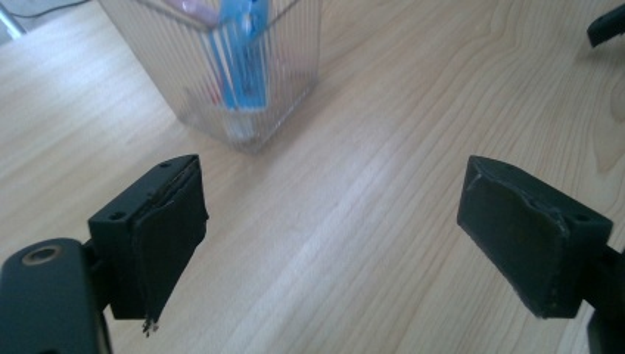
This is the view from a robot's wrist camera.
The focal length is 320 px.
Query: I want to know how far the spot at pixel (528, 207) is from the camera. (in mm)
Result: 73 mm
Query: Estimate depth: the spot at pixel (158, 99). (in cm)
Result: 27.1 cm
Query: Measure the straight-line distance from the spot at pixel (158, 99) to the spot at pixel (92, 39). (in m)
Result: 0.126 m
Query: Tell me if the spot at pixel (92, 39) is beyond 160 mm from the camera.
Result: yes
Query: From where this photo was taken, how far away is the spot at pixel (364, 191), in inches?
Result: 8.6 in
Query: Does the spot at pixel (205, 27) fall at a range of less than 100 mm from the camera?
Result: no
